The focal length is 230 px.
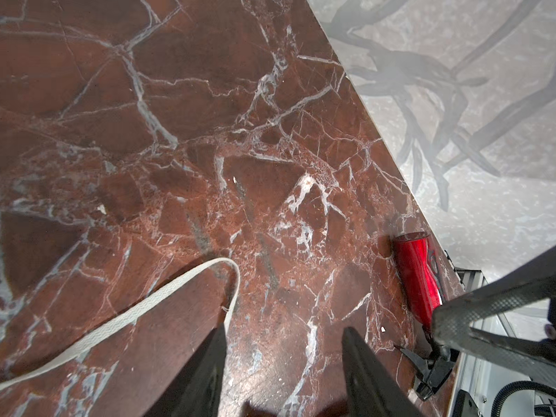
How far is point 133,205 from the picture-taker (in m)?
0.18

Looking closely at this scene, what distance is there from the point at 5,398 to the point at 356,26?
20.43 inches

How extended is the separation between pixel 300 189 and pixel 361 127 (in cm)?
15.7

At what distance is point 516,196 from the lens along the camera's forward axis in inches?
14.15

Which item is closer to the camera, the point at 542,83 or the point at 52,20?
the point at 52,20

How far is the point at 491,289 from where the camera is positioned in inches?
3.97

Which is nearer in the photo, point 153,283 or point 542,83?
point 153,283

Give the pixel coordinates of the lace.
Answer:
(132, 313)

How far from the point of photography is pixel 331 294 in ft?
0.85

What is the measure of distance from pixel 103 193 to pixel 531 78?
1.558ft

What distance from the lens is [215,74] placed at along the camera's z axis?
0.759 feet

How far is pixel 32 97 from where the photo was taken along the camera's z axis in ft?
0.52

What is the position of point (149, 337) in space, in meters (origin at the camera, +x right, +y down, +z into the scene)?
(-0.091, 0.086, 0.169)

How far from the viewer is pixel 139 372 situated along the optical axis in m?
0.16

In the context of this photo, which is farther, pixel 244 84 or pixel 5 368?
pixel 244 84

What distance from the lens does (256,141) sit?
24.3 centimetres

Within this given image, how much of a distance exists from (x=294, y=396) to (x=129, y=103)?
27.7 centimetres

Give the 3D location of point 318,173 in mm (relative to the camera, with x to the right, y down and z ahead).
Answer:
(50, -39, 281)
